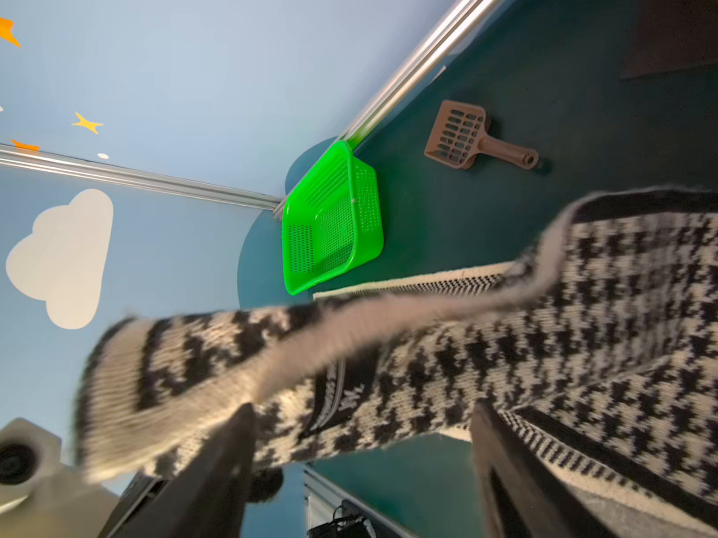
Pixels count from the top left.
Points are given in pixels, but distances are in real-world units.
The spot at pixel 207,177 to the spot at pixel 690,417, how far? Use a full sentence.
Between the spot at pixel 207,177 and the spot at pixel 690,417, the distance is 37.1 inches.
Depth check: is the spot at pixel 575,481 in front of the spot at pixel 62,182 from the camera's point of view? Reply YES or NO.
YES.
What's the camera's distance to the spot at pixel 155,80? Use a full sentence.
Looking through the camera, the spot at pixel 155,80 is about 19.8 inches away.
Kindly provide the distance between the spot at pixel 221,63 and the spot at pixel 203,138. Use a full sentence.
The Euclidean distance from the spot at pixel 221,63 to the spot at pixel 203,138 measures 8.5 inches.
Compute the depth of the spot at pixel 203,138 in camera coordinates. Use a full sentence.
The depth of the spot at pixel 203,138 is 25.7 inches.
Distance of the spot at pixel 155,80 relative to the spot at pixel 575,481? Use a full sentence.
The Euclidean distance from the spot at pixel 575,481 to the spot at pixel 155,80 measures 31.1 inches.
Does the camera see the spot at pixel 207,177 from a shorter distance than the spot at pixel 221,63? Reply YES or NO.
NO.
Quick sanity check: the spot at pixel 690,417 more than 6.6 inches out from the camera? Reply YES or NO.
YES.
